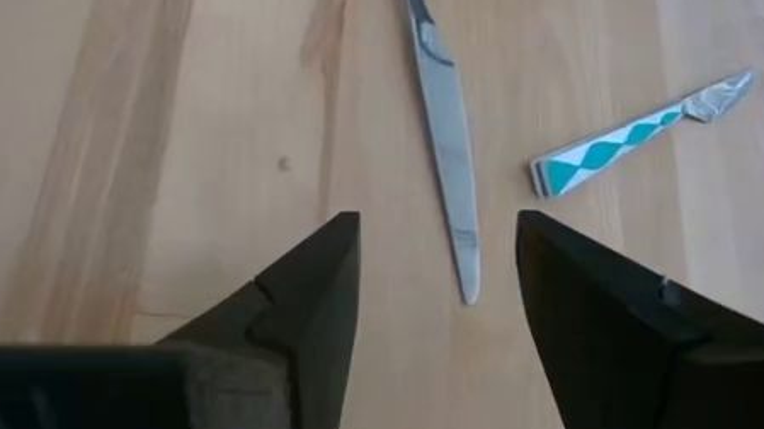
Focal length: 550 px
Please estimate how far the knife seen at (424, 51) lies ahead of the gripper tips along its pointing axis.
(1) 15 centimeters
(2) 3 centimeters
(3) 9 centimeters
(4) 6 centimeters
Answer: (3)
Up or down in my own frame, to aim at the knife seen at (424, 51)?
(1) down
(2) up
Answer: (2)
